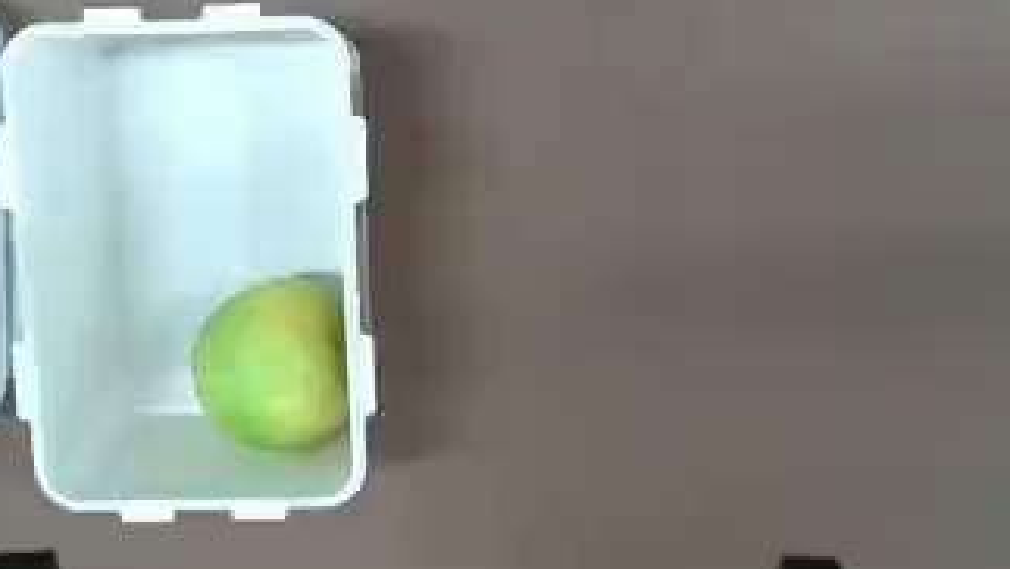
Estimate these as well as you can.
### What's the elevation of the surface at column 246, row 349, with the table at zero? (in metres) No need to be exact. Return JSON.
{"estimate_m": 0.06}

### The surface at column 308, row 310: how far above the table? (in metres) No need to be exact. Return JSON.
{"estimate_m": 0.05}

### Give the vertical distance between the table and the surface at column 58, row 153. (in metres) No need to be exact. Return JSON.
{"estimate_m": 0.06}

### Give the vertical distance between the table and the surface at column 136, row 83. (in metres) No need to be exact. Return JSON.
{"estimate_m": 0.00}

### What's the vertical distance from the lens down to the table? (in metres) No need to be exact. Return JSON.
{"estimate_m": 0.62}

